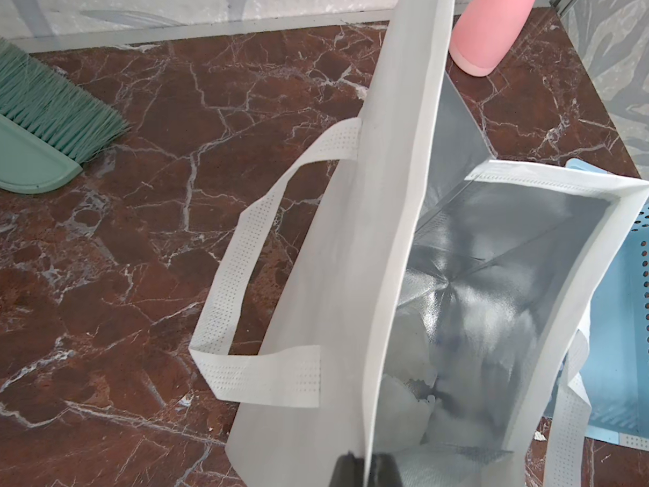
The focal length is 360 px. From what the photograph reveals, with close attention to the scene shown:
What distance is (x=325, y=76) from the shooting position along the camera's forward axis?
18.98 inches

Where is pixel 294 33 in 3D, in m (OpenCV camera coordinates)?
(-0.034, -0.253, 0.493)

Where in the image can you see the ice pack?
[410, 399]

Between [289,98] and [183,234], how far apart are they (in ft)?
0.66

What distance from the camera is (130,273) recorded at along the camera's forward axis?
364mm

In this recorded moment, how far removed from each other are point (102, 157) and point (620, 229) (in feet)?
1.45

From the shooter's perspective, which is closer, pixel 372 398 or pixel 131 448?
pixel 372 398

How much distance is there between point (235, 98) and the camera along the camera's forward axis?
0.45 meters

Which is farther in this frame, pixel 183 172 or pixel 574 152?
pixel 574 152

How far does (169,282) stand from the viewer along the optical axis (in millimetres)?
368

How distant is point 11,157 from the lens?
37.0 centimetres

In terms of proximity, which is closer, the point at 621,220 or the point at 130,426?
the point at 621,220

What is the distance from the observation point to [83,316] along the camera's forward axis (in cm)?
34.5

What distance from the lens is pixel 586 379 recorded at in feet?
1.37

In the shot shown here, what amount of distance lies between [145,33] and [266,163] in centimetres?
19.4

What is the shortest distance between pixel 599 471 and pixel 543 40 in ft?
2.07

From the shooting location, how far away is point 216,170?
1.356ft

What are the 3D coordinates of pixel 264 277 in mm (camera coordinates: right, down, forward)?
(-60, 35, 386)
